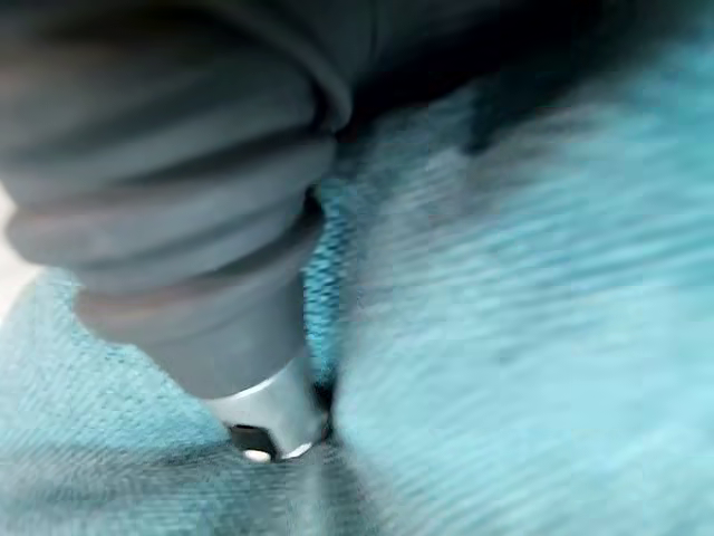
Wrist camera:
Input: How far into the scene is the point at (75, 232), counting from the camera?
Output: 0.052 m or so.
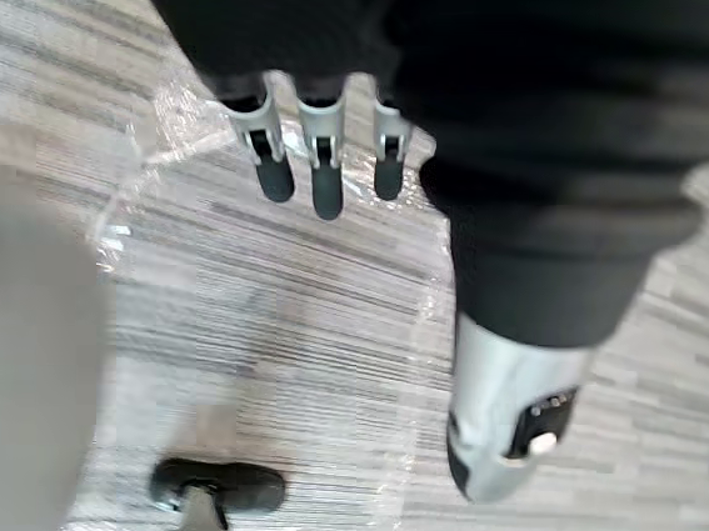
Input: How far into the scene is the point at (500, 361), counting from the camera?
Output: 0.071 m or so.
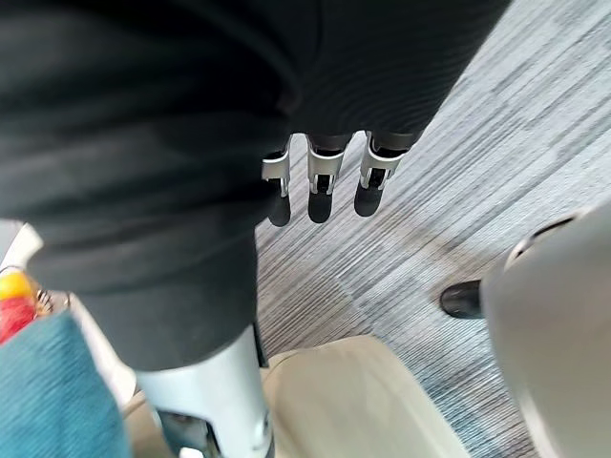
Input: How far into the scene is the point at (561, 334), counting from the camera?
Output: 0.146 m or so.
